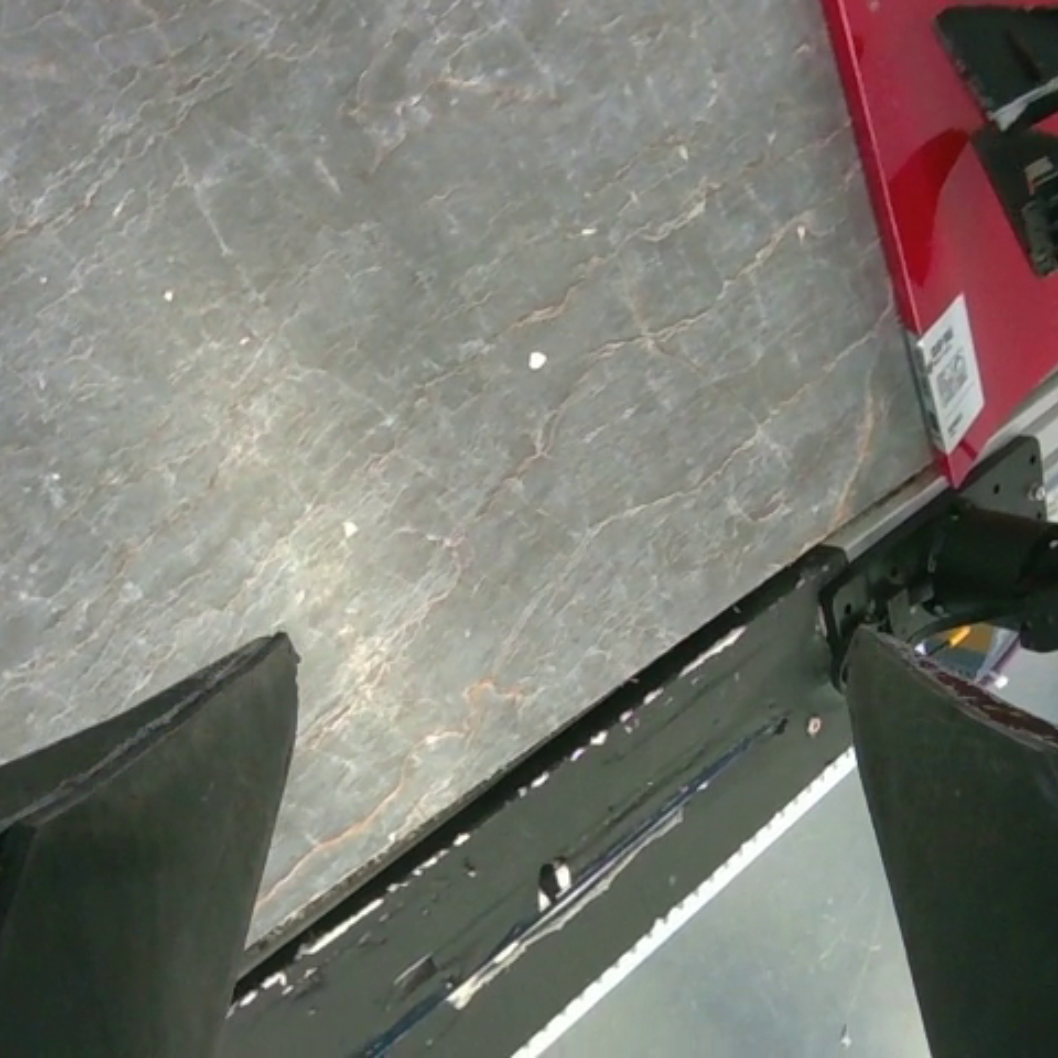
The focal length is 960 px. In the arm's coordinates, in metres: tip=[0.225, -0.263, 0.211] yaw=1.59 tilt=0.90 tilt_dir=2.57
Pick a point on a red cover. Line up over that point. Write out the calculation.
Red cover: at (955, 254)
Where the gripper would land: (221, 506)
Offset right in the image ≈ 0.379 m
Offset up in the image ≈ 0.104 m
Image right, in the arm's axes = (cos(yaw), sin(yaw)) = (cos(1.59), sin(1.59)) = (-0.019, 1.000)
Image up, in the arm's axes = (-sin(yaw), cos(yaw)) = (-1.000, -0.019)
Move = offset right × image right + offset up × image up = 0.379 × (-0.019, 1.000) + 0.104 × (-1.000, -0.019) = (-0.111, 0.377) m
Goal = tip + move = (0.225, -0.263) + (-0.111, 0.377) = (0.114, 0.114) m
Distance to move = √((-0.111)² + 0.377²) = 0.393 m
Lined up already (within 0.02 m)? 0.393 ≥ 0.02, so no
